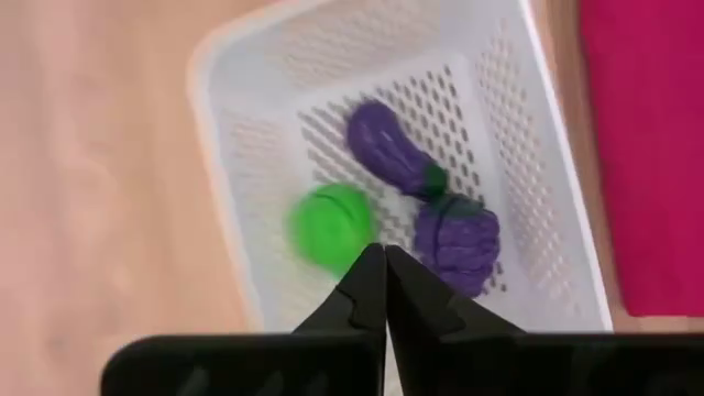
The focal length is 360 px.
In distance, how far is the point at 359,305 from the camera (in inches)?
2.68

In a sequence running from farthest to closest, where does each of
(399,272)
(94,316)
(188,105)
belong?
(94,316)
(188,105)
(399,272)

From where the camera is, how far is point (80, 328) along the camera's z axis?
0.27 metres

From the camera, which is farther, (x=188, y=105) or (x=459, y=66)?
(x=188, y=105)

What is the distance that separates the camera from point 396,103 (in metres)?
0.21

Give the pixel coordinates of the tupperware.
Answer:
(238, 131)

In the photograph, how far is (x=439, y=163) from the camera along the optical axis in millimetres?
206

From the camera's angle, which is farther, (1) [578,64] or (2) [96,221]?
(2) [96,221]

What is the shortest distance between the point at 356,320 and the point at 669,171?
0.20m

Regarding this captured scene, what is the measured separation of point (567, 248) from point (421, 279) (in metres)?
0.11

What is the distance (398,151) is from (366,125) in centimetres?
2.1

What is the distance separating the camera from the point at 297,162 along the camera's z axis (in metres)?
0.23

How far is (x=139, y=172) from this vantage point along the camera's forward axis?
9.83 inches

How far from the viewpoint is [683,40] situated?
0.17 metres

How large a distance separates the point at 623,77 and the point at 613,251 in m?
0.09

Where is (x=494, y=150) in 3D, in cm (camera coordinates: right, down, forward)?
(7.7, -2.8, 19.7)

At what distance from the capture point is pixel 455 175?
20.5cm

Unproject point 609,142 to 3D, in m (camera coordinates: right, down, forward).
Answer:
(0.136, -0.031, 0.188)
